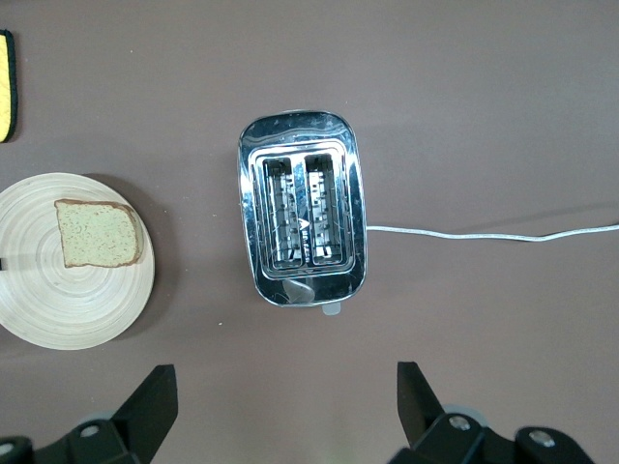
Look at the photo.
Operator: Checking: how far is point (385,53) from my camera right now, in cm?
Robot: 62.1
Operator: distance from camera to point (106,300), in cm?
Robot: 64.5
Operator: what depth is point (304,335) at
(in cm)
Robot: 67.2
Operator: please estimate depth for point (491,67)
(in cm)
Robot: 62.4
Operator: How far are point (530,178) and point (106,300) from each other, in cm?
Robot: 76.4
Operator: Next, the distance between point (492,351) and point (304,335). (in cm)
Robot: 34.4
